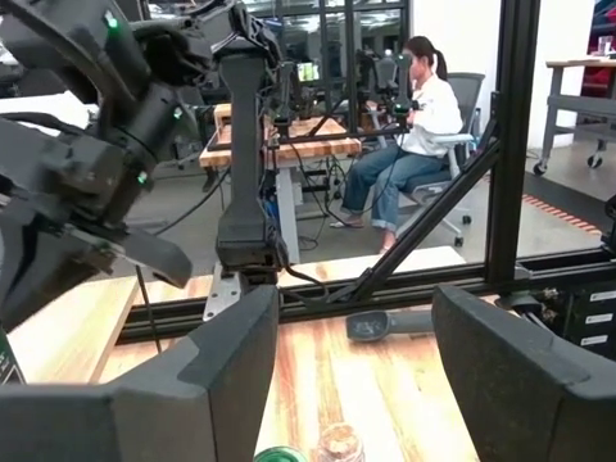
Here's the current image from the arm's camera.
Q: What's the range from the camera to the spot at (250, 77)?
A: 56.2 centimeters
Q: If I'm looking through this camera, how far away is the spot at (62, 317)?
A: 40.6 centimeters
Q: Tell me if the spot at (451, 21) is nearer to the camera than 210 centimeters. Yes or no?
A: no
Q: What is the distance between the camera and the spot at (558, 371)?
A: 6.1 centimeters
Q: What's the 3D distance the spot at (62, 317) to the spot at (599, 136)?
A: 423.1 centimeters
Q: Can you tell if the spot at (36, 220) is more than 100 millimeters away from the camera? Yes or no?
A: yes
